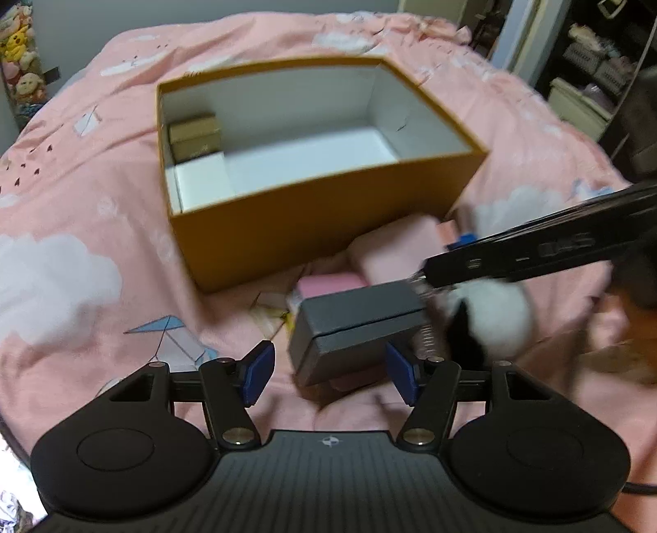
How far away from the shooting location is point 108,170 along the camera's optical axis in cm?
22.2

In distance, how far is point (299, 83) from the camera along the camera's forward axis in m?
0.341

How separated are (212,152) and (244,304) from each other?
18.9cm

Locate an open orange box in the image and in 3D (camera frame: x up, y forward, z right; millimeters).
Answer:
(311, 217), at (44, 241, -14)

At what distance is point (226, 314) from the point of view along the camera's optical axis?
0.849 ft

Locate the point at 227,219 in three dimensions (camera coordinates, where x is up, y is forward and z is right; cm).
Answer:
(3.6, 19.9, -7.0)

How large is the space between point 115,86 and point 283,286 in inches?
20.19

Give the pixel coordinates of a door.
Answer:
(525, 39)

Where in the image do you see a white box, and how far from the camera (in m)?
(201, 184), 0.300 m

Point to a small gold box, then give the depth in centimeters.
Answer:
(192, 133), 29.5 centimeters

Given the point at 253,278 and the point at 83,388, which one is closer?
the point at 83,388

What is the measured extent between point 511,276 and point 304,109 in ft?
1.210

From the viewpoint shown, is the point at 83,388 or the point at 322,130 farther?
the point at 322,130

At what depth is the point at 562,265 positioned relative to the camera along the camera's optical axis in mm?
93

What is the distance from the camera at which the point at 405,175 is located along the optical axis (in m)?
0.243

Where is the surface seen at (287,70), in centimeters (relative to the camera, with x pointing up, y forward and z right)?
(24.9, 31.4, -5.2)

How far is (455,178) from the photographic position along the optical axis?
0.932ft

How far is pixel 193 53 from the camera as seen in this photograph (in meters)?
0.471

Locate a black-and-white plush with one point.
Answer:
(488, 315)

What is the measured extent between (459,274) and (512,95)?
861 mm

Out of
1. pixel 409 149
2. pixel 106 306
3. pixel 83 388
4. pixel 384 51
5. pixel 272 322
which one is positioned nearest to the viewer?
pixel 83 388

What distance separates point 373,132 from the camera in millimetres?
428

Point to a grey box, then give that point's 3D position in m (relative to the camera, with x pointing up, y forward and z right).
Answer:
[352,323], at (-0.028, 0.162, 0.013)
